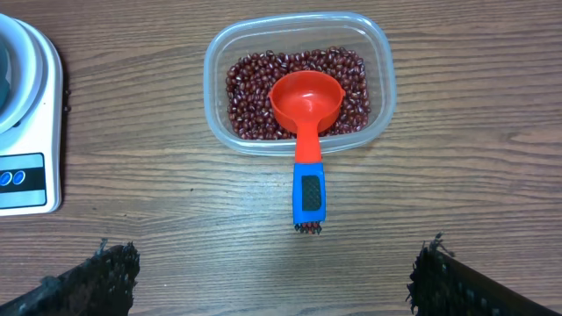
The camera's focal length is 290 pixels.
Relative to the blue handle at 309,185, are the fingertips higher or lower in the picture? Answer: lower
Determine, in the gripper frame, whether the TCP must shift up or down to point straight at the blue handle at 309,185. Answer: down
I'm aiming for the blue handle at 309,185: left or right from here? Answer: right
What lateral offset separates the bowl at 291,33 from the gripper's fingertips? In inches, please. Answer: right 0.4 in
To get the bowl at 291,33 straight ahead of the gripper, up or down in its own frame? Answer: up
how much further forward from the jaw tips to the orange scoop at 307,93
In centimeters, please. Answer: 21.2 cm
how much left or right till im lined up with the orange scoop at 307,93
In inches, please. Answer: right 1.1 in
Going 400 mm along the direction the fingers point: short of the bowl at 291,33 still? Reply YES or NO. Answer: NO
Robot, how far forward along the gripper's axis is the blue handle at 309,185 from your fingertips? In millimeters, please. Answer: 104 mm
